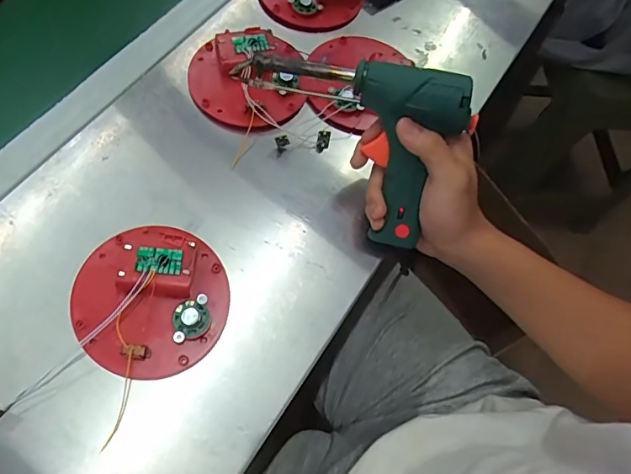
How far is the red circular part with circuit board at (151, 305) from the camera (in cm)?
37.4
